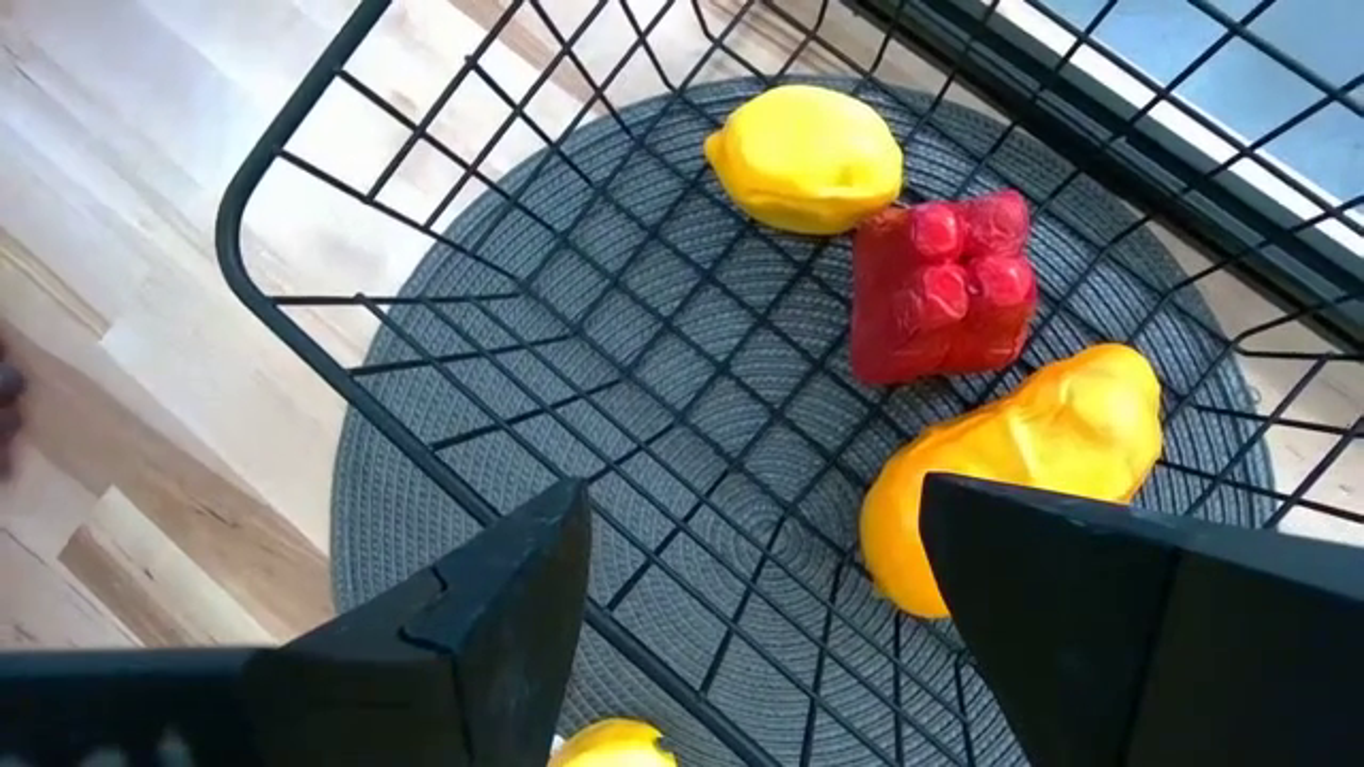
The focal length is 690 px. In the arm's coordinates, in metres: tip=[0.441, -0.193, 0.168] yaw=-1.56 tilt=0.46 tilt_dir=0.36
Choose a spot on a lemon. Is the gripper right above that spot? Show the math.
Lemon: pixel (802, 152)
Where the gripper would land: (792, 462)
Error right in the picture ≈ 0.005 m
Error up in the picture ≈ 0.107 m
Picture right, in the arm's axes = (cos(yaw), sin(yaw)) = (cos(-1.56), sin(-1.56)) = (0.011, -1.000)
Picture up, in the arm's axes = (-sin(yaw), cos(yaw)) = (1.000, 0.011)
Move = error right · picture right + error up · picture up = 0.005 · (0.011, -1.000) + 0.107 · (1.000, 0.011) = (0.107, -0.004) m
Goal = tip + move = (0.441, -0.193) + (0.107, -0.004) = (0.548, -0.197) m
Length of the move = √(0.107² + (-0.004)²) = 0.107 m
Lined up (within 0.02 m)? 0.107 ≥ 0.02, so no
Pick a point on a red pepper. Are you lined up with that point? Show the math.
Red pepper: pixel (945, 280)
Where the gripper would land: (792, 462)
Error right in the picture ≈ 0.047 m
Error up in the picture ≈ 0.057 m
Picture right, in the arm's axes = (cos(yaw), sin(yaw)) = (cos(-1.56), sin(-1.56)) = (0.011, -1.000)
Picture up, in the arm's axes = (-sin(yaw), cos(yaw)) = (1.000, 0.011)
Move = error right · picture right + error up · picture up = 0.047 · (0.011, -1.000) + 0.057 · (1.000, 0.011) = (0.058, -0.046) m
Goal = tip + move = (0.441, -0.193) + (0.058, -0.046) = (0.499, -0.239) m
Length of the move = √(0.058² + (-0.046)²) = 0.074 m
Lined up (within 0.02 m)? 0.074 ≥ 0.02, so no
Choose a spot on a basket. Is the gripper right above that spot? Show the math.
Basket: pixel (561, 327)
Where the gripper would land: (792, 462)
Error right in the picture ≈ -0.095 m
Error up in the picture ≈ 0.056 m
Picture right, in the arm's axes = (cos(yaw), sin(yaw)) = (cos(-1.56), sin(-1.56)) = (0.011, -1.000)
Picture up, in the arm's axes = (-sin(yaw), cos(yaw)) = (1.000, 0.011)
Move = error right · picture right + error up · picture up = -0.095 · (0.011, -1.000) + 0.056 · (1.000, 0.011) = (0.055, 0.096) m
Goal = tip + move = (0.441, -0.193) + (0.055, 0.096) = (0.496, -0.097) m
Length of the move = √(0.055² + 0.096²) = 0.111 m
Lined up (within 0.02 m)? 0.111 ≥ 0.02, so no
